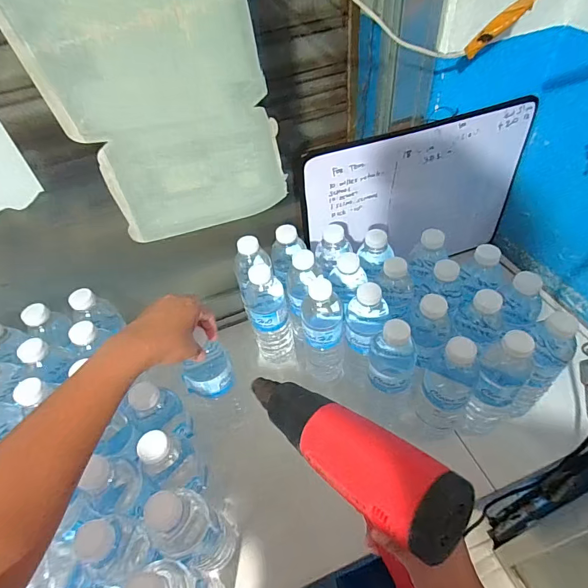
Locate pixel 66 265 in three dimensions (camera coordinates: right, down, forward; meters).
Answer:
(-0.345, -0.043, 0.596)

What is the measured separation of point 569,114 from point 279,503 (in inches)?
28.09

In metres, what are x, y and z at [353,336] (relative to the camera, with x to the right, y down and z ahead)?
(0.084, 0.060, 0.553)

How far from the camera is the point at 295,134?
0.870 metres

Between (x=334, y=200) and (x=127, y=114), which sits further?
(x=334, y=200)

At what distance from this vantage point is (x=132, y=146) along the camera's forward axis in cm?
47.9

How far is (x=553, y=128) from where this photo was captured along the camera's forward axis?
2.025ft

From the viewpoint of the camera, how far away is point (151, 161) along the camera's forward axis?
19.72 inches

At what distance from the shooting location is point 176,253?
0.685 metres

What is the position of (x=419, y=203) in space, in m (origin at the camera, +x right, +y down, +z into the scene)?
(0.220, -0.158, 0.689)

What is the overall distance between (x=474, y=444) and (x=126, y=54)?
0.651 metres

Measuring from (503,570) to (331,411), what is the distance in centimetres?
116.3

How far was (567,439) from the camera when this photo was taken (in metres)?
0.564

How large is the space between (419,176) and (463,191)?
113 millimetres

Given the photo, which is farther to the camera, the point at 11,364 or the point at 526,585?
the point at 526,585

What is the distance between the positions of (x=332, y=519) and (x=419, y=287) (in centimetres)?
35.0

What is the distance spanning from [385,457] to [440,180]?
495mm

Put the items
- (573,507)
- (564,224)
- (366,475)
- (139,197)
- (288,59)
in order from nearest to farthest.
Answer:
1. (366,475)
2. (139,197)
3. (564,224)
4. (288,59)
5. (573,507)

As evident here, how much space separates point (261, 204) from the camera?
0.607 metres

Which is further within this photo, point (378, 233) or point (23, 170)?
point (378, 233)

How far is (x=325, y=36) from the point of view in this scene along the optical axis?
28.81 inches

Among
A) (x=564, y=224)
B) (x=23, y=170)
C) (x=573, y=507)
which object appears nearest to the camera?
(x=23, y=170)

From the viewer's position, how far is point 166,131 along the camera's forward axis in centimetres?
48.2
